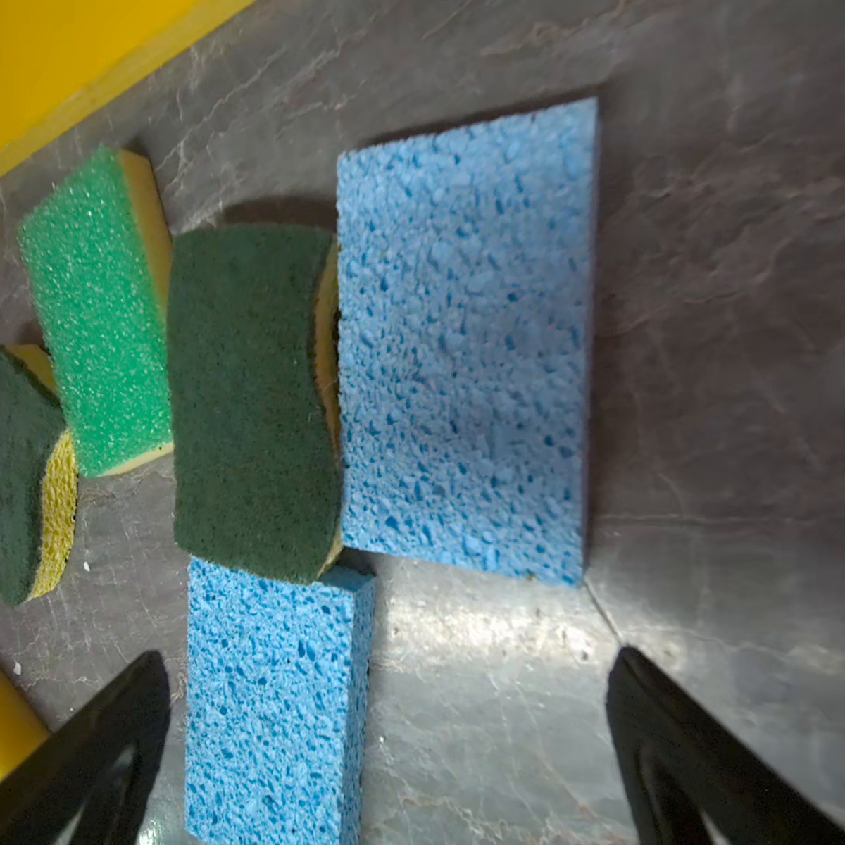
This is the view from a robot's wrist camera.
[request] Hey, quick one: is the green-topped sponge at (12,523) or the light blue sponge at (467,209) farther from the gripper's fingertips?
[reply] The green-topped sponge.
[request] Which vertical direction in the frame gets the green sponge at (256,277) over to the green-topped sponge at (12,523)?
[reply] Down.
[request] left or right: which way does the light blue sponge at (467,209) go to reach the green sponge at (256,277)?
[reply] Left.
[request] With respect to the green sponge at (256,277), where is the green-topped sponge at (12,523) in depth from the camera: closer or farther?
[reply] Farther.
